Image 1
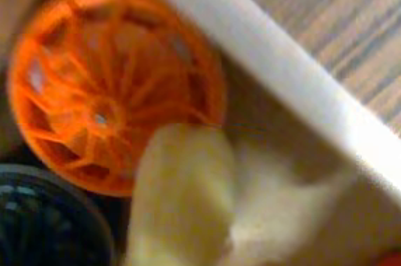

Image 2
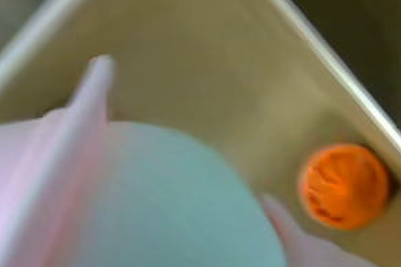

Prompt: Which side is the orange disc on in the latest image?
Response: right

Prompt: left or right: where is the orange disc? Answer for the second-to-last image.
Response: left

